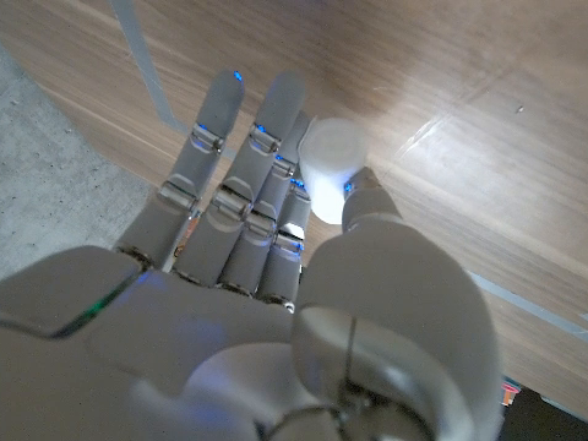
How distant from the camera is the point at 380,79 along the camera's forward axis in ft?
0.472

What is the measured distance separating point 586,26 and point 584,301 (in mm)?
215

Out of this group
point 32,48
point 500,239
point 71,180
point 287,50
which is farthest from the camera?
point 71,180

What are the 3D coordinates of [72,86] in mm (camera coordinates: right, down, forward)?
(-259, -145, 307)

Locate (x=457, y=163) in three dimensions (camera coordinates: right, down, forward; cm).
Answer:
(9.6, -3.1, 16.7)

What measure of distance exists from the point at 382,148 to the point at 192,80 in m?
0.149

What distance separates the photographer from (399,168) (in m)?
0.190

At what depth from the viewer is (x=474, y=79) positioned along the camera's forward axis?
0.126 m

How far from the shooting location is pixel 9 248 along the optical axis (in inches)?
16.31

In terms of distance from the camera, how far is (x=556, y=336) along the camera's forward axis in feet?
0.955

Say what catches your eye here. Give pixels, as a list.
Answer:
- white bandage roll [331, 183]

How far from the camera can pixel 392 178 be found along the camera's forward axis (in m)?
0.201

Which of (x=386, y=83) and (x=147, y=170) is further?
(x=147, y=170)

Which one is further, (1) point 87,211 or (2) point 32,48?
(1) point 87,211

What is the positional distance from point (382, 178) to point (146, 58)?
201 mm

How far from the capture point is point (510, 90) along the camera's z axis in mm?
124

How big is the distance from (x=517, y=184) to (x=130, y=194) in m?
0.733

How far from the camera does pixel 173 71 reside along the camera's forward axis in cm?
20.8
